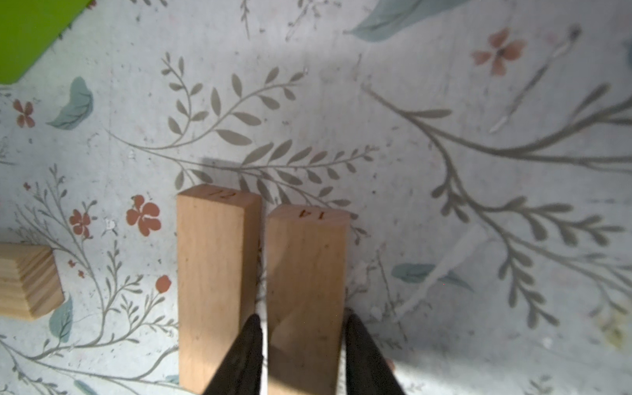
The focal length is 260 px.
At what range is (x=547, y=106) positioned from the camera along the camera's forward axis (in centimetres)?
7.1

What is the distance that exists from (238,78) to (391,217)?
0.066 m

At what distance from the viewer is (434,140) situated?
0.256ft

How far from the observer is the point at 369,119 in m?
0.080

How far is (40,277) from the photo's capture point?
0.388 ft

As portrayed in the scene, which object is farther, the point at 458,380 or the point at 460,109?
the point at 458,380

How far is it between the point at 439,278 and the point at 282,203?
5.7 cm

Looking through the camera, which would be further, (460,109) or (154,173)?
(154,173)

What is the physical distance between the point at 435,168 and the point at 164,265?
0.111m

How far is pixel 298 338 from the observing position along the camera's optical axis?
3.42 inches

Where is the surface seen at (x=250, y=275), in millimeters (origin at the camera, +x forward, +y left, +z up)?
(93, 23, -25)

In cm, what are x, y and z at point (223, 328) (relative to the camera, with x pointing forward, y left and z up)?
(9.3, 3.3, -4.2)

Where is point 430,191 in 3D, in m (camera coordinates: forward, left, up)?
(0.082, -0.035, 0.002)

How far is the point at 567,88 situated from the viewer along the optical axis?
6.9 centimetres

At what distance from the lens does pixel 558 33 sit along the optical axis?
6.6 centimetres

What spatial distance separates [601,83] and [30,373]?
0.282 meters

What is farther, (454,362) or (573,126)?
(454,362)

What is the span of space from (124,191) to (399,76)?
0.368ft

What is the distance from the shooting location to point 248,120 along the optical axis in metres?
0.087

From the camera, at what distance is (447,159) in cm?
7.9

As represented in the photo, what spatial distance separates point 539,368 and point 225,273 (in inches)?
4.11
